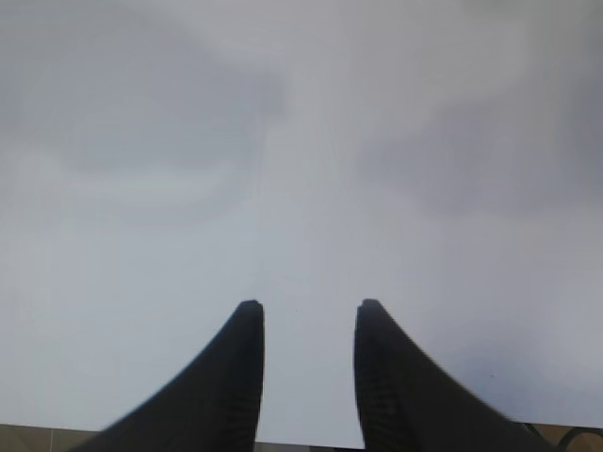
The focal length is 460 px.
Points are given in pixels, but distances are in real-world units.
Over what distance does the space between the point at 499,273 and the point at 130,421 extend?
0.837ft

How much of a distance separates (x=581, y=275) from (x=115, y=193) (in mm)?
277

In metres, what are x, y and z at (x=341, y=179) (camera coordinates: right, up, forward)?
(0.022, 0.018, 0.260)

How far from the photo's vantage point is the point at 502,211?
0.274 metres

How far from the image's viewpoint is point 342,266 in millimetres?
267

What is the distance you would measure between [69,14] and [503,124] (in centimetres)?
23.8

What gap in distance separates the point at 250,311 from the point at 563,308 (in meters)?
0.250

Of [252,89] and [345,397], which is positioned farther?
[345,397]

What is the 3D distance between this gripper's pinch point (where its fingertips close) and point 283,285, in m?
0.146

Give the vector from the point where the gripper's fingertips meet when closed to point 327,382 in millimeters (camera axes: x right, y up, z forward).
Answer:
(13, -71, 156)

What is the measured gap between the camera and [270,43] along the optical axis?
24.5cm

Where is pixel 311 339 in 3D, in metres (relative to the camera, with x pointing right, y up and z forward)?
(0.006, -0.075, 0.272)

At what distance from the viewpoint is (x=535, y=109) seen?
267mm

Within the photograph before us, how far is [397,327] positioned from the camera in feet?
0.336

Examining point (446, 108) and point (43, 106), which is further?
point (446, 108)

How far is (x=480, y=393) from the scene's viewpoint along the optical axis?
29.0 centimetres

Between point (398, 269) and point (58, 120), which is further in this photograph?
point (398, 269)

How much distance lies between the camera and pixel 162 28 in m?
0.238

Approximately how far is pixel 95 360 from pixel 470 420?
24.1 cm

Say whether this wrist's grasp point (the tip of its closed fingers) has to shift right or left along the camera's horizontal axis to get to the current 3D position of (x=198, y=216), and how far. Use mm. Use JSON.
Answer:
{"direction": "left", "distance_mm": 59}

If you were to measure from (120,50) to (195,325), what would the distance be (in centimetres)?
15.2

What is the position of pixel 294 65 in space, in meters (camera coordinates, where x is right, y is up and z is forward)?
(-0.004, 0.078, 0.248)

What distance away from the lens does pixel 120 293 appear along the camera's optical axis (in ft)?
0.837

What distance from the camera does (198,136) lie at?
0.813ft

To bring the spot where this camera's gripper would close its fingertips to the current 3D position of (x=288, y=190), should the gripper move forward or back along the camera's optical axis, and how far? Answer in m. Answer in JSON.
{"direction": "forward", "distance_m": 0.137}
